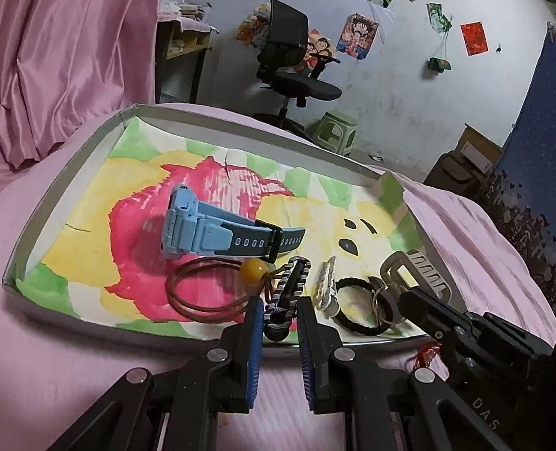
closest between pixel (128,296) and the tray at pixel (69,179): Pixel (128,296)
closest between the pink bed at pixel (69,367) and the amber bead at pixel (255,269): The pink bed
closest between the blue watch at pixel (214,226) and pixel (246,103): The blue watch at pixel (214,226)
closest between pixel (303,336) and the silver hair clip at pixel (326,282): Pixel (303,336)
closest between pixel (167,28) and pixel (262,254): Pixel (262,254)
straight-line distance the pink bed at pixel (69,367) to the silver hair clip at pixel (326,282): 7.1 inches
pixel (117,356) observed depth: 4.1 inches
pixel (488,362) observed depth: 3.4 inches
